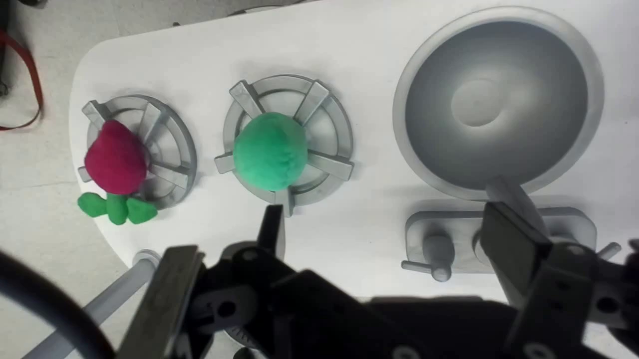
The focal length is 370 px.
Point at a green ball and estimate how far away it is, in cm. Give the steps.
Location: (271, 148)
Opposite edges: (254, 186), (287, 116)
Size in the image = sqrt((287 - 254)^2 + (186 - 116)^2) = 77 px
Actual size ≈ 6.8 cm
Depth = focal length * actual size / size in the image = 370 * 6.8 / 77 = 32.7 cm
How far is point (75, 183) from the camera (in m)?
1.064
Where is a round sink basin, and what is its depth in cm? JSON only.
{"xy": [497, 106], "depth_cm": 34.2}
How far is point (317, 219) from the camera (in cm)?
40.3
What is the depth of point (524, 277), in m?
0.131
